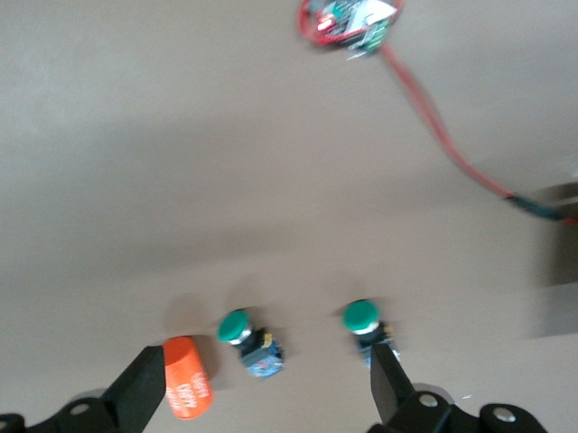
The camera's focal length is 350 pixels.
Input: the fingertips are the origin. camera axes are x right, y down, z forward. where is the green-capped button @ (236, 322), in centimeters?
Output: (-4.9, 4.6, 20.7)
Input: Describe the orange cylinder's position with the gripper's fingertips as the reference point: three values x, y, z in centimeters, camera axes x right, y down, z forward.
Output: (-10.1, 12.7, 21.7)
